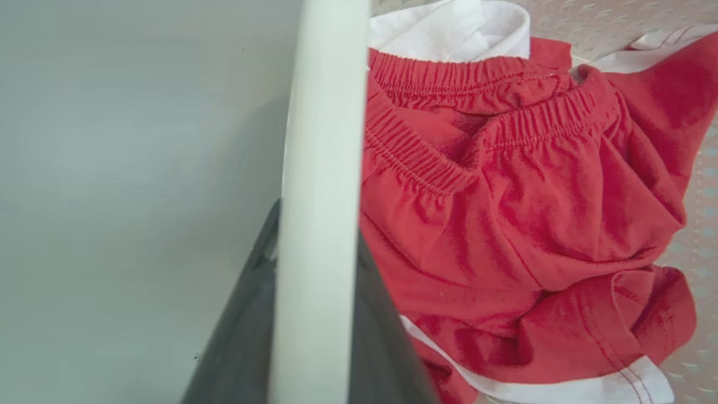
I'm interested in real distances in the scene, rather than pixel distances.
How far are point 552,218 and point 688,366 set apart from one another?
13.5 cm

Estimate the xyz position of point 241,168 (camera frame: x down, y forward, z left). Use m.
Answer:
(-0.018, 0.214, 0.064)

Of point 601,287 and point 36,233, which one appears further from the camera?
point 601,287

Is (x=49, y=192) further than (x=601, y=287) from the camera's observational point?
No

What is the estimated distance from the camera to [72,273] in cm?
18.7

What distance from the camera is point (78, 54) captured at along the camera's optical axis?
0.592 ft

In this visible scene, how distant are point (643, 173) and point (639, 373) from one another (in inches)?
3.99

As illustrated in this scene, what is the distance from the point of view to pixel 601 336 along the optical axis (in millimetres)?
219

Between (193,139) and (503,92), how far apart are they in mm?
154

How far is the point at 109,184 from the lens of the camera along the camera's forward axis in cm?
19.1

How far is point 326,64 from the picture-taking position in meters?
0.068

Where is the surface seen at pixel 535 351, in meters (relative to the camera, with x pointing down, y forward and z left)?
(0.076, 0.215, -0.088)

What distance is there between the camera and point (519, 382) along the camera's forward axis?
20.9 cm

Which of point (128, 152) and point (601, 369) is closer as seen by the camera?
point (128, 152)

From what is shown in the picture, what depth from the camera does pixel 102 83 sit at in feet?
0.610

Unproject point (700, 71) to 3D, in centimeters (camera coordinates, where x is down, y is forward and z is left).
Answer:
(-6.9, 22.7, -17.9)

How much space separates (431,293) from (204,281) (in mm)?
120

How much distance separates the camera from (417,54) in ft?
0.633

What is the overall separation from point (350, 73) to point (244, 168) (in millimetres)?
157

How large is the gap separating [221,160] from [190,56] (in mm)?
57

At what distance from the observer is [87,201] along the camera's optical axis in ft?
0.615
